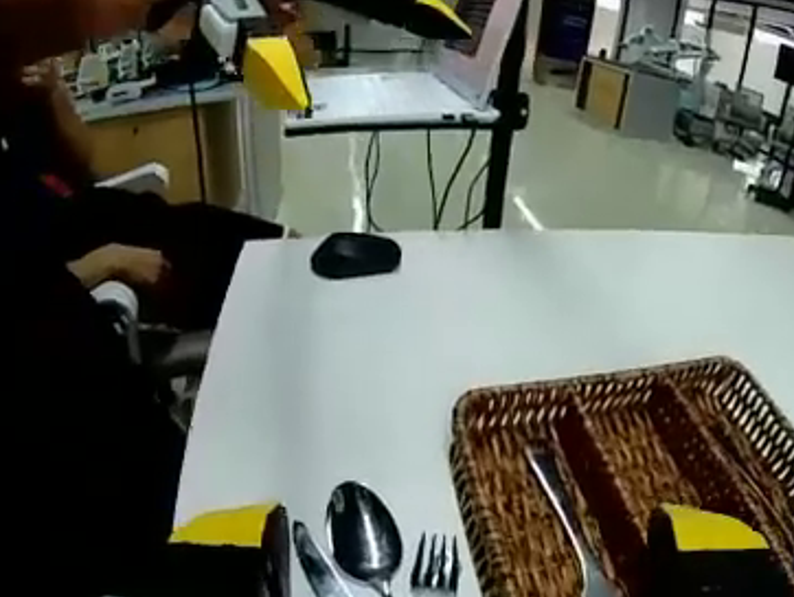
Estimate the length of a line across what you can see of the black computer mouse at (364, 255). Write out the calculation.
Physical size ≈ 9.7 cm
Edge pixels: (312, 255), (400, 255)
Apparent size = 400 - 312 = 88 px
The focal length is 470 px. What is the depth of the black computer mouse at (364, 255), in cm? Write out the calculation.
Depth = focal length * physical size / apparent size = 470 * 9.7 / 88 = 51.8 cm
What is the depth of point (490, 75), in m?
0.530
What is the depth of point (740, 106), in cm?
487.5
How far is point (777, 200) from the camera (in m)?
3.770
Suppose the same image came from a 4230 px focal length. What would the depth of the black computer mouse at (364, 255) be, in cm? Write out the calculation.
Depth = focal length * physical size / apparent size = 4230 * 9.7 / 88 = 466.3 cm
